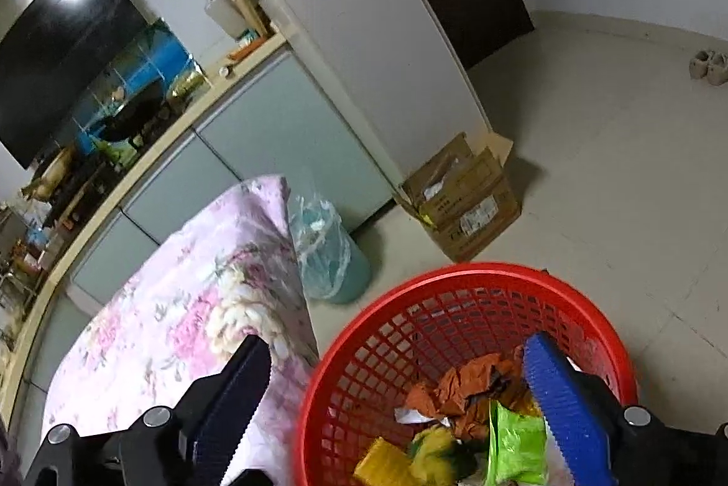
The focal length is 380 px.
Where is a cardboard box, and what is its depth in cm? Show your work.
Position in the image: (461, 195)
Edge pixels: (426, 230), (509, 156)
Size in pixels = √((509 - 426)² + (230 - 156)²) = 111 px
Physical size ≈ 31.0 cm
Depth = focal length × physical size / size in pixels = 380 × 31.0 / 111 = 106.1 cm
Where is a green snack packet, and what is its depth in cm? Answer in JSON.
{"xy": [516, 453], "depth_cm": 20.4}
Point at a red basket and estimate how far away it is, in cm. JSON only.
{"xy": [457, 313], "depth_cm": 26.7}
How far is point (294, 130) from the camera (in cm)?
115.1
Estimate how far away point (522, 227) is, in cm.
110.1
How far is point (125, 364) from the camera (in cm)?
38.5
